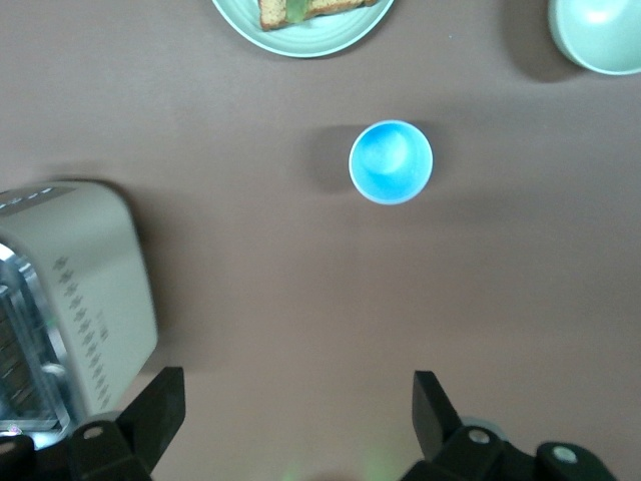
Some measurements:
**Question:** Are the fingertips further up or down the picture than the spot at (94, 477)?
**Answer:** up

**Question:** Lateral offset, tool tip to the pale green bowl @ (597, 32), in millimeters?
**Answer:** 275mm to the right

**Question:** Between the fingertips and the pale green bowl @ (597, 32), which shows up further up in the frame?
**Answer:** the pale green bowl @ (597, 32)

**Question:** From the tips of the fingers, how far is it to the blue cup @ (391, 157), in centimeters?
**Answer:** 32.1cm

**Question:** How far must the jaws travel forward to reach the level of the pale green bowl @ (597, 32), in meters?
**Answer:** 0.233m

